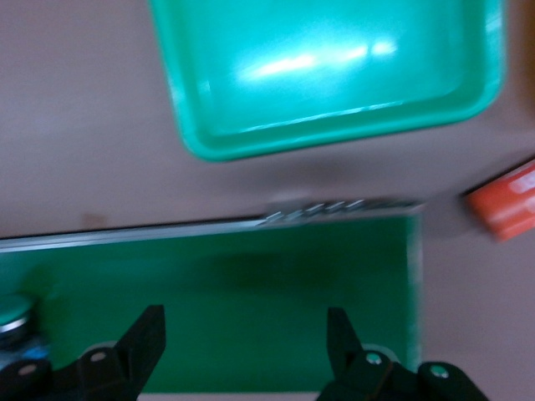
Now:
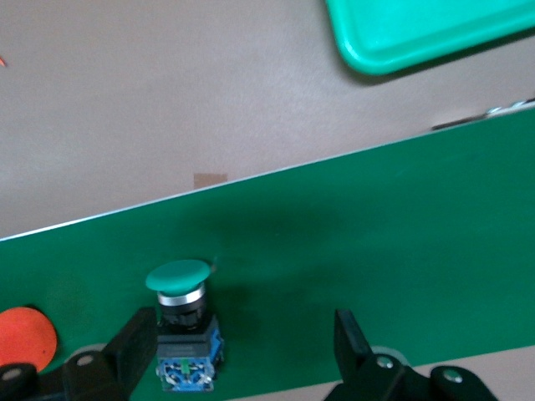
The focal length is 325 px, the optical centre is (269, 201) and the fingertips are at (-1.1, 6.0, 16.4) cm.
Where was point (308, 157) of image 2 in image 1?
[165, 213]
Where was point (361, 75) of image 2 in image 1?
[201, 157]
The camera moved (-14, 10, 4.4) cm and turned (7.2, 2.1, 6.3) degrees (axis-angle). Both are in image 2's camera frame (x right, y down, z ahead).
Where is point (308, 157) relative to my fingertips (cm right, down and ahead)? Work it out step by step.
Same point in image 1: (165, 213)
Lens distortion: small
Corrected for the turn = (165, 213) rotated by (-7.2, -2.1, -6.3) degrees = (154, 267)
Shift in x = 154 - 308 = -154 px
Pixels from centre = 154 - 269 = -115 px
Depth = (focal length * move right - pixels from centre * move ahead) / shift = (325 * (-14) - (-115) * 4.4) / (-154) = (-4550 - (-506)) / (-154) = -4044 / (-154) = 26.3 cm
Right of the camera = (x - centre x) * depth / focal length = (308 - 269) * 26.3 / 325 = 3.2 cm
Down from the camera = (y - centre y) * depth / focal length = (157 - 201) * 26.3 / 325 = -3.6 cm
From the fingertips = (right, down, depth) - fingertips = (3.2, -3.6, 26.3) - (-1.1, 6.0, 16.4) = (4.3, -9.6, 9.9) cm
Would closing now pinch that exact spot? no
